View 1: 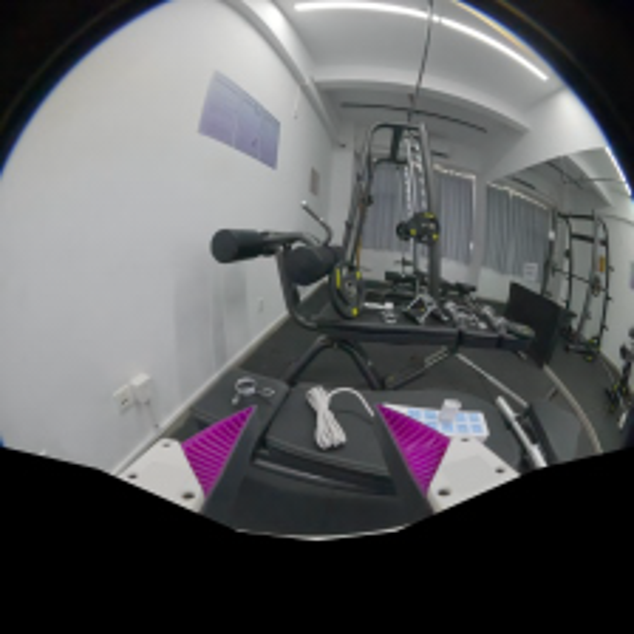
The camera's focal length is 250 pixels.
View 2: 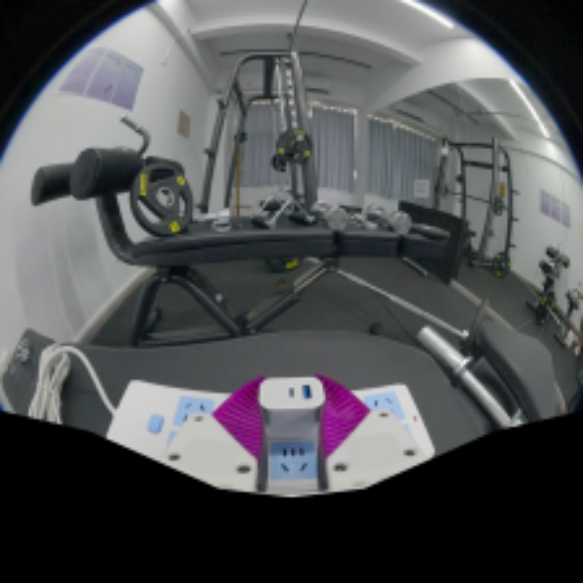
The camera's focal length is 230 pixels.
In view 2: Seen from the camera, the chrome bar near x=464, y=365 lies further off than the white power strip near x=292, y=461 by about 6 inches.
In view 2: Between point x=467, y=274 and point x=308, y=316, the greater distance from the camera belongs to point x=467, y=274.
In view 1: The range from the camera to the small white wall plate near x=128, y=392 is 29 inches.
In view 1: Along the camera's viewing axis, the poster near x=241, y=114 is 41 inches out.
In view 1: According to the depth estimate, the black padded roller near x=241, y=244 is 36 inches from the camera.
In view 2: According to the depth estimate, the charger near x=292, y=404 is 5 inches from the camera.
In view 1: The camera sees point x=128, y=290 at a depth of 28 inches.
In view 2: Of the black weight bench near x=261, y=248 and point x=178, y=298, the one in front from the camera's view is the black weight bench near x=261, y=248.
